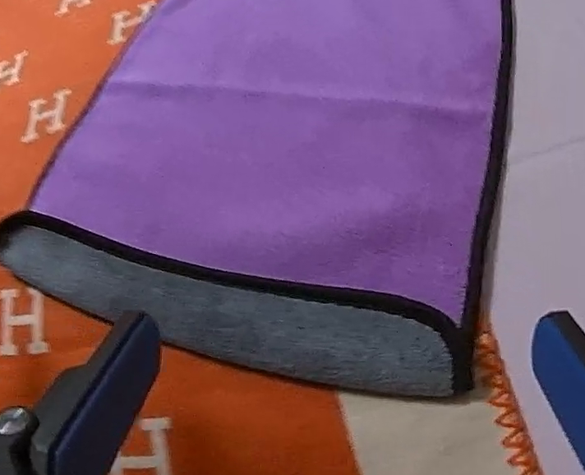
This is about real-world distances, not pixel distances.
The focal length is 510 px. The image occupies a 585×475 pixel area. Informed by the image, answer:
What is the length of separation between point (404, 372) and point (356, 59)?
0.654 ft

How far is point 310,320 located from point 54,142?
0.254m

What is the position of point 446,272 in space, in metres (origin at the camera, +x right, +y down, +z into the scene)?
(0.072, 0.017, 0.230)

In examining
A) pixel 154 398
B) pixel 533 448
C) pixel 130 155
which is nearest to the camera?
pixel 533 448

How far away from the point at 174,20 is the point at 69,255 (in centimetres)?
21.2

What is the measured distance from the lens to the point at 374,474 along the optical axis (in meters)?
0.204

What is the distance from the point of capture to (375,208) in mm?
255

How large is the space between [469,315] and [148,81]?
27.2 centimetres

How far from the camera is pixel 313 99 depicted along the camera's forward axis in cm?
30.0

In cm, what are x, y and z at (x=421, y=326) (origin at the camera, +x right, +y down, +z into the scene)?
(5.4, 3.9, 20.9)

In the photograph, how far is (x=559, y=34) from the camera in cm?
28.4

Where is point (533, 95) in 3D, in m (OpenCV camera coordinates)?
(0.145, -0.083, 0.268)

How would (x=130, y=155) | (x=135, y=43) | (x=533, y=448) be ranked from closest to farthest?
(x=533, y=448), (x=130, y=155), (x=135, y=43)

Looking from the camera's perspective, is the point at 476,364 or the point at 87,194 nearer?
the point at 476,364

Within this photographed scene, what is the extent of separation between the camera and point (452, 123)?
268mm

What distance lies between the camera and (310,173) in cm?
27.5

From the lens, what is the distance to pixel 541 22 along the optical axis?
29.2 centimetres

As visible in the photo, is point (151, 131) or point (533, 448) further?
point (151, 131)

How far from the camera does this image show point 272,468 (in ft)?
0.710

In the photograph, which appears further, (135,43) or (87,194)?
(135,43)

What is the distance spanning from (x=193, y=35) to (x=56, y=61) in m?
0.152

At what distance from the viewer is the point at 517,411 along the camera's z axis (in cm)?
19.8

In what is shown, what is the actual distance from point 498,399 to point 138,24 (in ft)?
1.295
